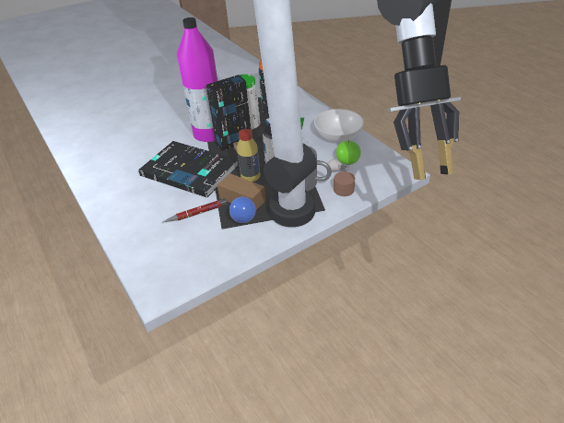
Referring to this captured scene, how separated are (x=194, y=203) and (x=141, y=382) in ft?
2.175

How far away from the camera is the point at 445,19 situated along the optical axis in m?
2.417

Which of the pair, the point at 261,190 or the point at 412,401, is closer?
the point at 261,190

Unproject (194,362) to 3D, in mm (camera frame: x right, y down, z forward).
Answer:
(-265, 460, 1510)

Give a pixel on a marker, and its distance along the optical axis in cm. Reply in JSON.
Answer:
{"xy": [197, 210], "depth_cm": 108.7}

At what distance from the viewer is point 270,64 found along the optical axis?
83.0cm

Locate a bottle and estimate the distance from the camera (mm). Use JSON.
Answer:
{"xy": [248, 156], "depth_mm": 1124}

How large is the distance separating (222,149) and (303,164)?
1.198 ft

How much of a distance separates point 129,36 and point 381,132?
122.0cm

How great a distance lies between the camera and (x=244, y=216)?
1034mm

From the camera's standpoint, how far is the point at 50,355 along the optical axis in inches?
61.44

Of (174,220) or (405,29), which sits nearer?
(405,29)

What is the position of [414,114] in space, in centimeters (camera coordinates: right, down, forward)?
(20.8, -15.2, 75.6)

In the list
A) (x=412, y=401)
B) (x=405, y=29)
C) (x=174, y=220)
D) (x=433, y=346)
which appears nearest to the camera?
(x=405, y=29)

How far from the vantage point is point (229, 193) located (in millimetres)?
1100

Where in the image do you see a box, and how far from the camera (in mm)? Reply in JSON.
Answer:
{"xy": [240, 190], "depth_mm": 1085}

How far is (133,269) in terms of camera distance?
0.988 meters

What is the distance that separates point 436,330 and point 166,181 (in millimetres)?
961

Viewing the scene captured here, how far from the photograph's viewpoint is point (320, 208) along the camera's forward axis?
1.090 metres

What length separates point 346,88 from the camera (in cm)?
273.3
